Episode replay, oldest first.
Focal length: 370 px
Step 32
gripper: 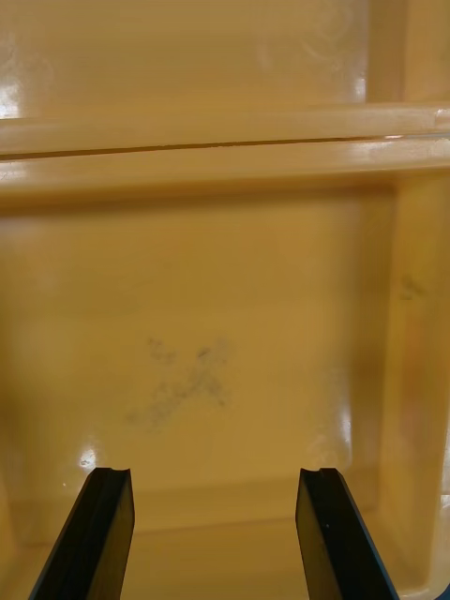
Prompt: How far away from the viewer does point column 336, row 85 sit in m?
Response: 0.230 meters

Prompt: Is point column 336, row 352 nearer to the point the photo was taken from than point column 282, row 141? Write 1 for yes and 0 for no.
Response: 0

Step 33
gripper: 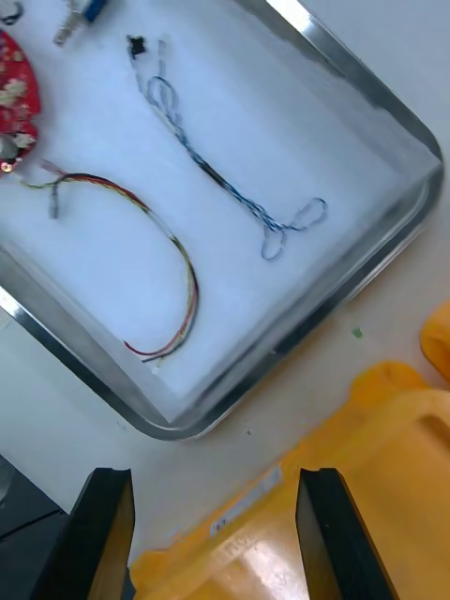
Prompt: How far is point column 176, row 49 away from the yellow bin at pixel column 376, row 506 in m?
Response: 0.352 meters

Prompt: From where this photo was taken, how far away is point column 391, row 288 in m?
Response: 0.249 meters

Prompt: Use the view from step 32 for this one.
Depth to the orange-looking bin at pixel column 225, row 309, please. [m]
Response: 0.260 meters

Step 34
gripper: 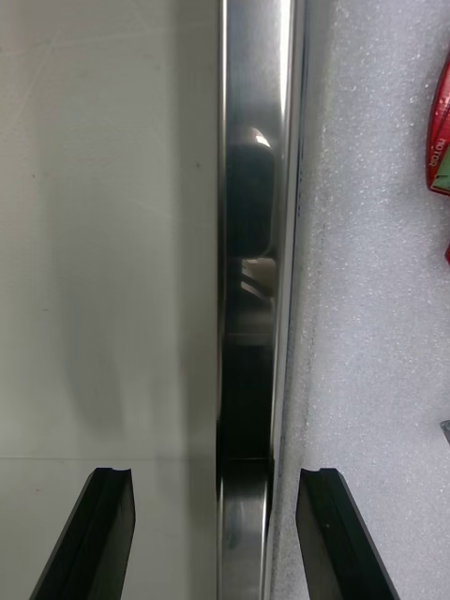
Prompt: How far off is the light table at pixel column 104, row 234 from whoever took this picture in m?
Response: 0.093 meters

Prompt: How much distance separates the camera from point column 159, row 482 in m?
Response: 0.121 meters

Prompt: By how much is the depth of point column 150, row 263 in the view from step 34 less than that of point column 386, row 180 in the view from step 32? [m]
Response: 0.143 meters

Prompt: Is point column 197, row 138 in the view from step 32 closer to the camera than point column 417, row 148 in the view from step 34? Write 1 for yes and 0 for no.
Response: 0

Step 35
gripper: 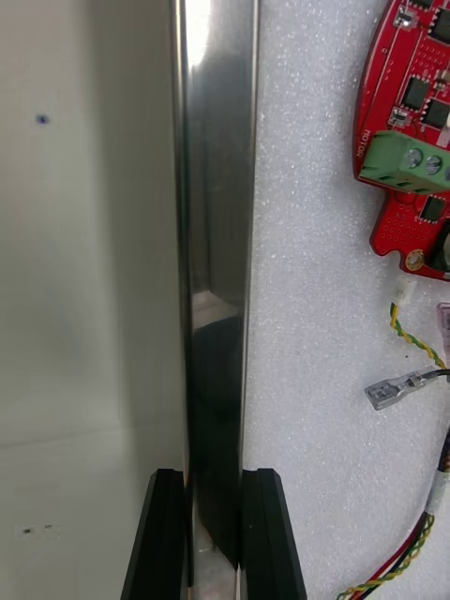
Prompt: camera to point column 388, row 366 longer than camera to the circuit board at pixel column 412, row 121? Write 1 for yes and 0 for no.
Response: 1

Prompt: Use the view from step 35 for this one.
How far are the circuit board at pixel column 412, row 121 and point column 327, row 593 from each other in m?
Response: 0.227 meters

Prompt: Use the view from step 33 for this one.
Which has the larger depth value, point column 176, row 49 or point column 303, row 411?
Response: Point column 303, row 411

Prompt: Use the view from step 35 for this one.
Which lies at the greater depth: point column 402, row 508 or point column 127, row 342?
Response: Point column 402, row 508

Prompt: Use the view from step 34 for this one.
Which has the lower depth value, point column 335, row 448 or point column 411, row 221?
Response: Point column 411, row 221

